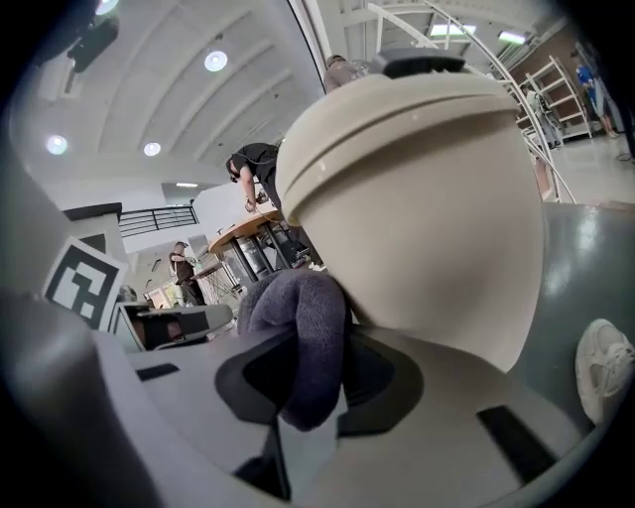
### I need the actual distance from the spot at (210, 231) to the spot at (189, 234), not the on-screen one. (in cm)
about 80.7 cm

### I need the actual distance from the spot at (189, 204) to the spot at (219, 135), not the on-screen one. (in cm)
about 306.7 cm

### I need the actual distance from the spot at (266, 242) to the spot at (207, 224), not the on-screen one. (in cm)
about 391.9 cm

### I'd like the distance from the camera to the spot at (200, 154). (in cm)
about 478.1 cm

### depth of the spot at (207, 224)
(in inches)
about 179.3 in

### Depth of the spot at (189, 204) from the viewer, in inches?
about 184.7 in

